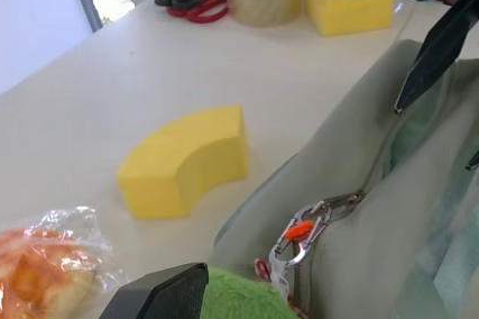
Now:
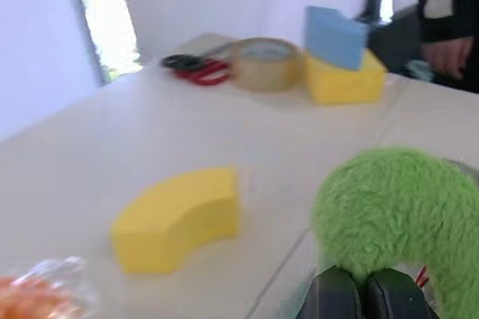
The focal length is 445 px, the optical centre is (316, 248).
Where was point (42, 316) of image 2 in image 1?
[56, 264]
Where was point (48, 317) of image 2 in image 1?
[63, 265]
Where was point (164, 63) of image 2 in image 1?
[159, 1]
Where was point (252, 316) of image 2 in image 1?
hidden
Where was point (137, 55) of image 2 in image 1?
out of view
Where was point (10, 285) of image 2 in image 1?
[22, 236]
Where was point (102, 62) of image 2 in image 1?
[95, 6]
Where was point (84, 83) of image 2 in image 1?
[79, 31]
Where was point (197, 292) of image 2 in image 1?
[209, 235]
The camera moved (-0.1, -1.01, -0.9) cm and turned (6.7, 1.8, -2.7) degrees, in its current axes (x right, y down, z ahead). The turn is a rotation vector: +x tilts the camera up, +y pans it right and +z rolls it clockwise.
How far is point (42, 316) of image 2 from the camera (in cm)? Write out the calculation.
In image 1: (56, 264)
Lens distortion: too large to triangulate
Depth by eye ≈ 31.8 cm
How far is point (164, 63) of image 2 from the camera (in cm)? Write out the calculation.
In image 1: (159, 1)
Lens distortion: too large to triangulate
Depth by eye ≈ 69.0 cm
